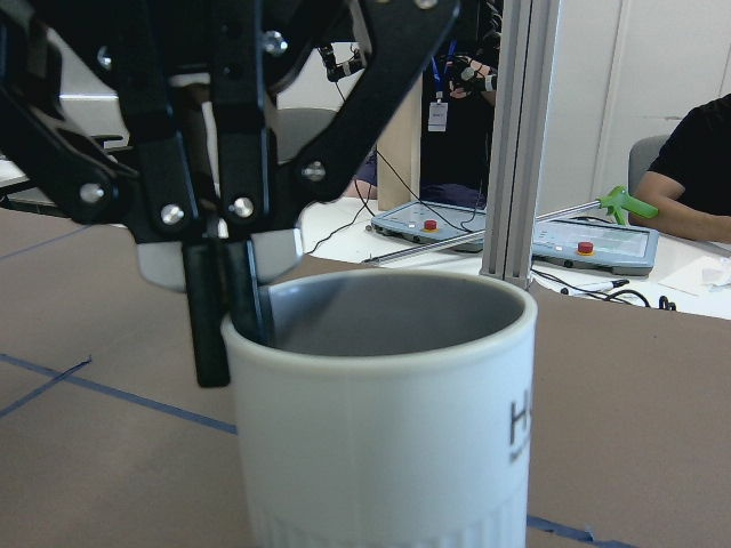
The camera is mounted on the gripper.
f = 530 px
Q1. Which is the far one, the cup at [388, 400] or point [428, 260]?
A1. Point [428, 260] is farther.

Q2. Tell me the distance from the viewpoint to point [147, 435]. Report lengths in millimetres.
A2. 473 millimetres, roughly.

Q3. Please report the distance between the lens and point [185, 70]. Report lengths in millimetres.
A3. Somewhere near 133 millimetres.

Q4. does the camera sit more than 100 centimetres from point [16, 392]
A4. nope

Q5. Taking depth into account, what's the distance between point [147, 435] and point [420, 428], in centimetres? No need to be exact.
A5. I get 43 centimetres.

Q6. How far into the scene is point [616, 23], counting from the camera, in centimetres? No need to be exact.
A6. 214 centimetres, roughly.

